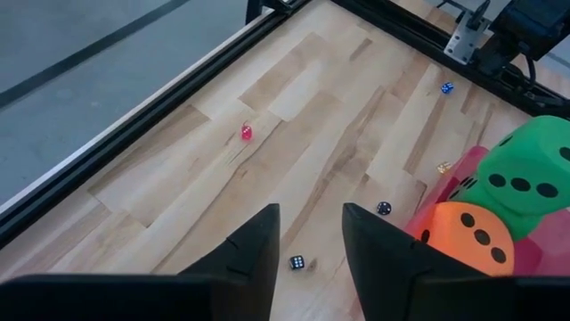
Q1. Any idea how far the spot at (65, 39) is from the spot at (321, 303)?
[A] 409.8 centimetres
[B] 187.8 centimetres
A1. [B]

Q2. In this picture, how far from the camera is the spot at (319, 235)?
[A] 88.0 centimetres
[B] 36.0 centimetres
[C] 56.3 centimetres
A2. [B]

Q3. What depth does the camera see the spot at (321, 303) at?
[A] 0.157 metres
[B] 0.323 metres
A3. [B]

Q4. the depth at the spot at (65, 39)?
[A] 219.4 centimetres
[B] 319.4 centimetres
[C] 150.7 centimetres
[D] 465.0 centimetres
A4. [C]

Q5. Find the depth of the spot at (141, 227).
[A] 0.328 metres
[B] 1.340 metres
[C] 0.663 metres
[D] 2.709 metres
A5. [A]

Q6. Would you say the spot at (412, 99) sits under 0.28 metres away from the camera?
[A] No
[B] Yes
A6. [A]

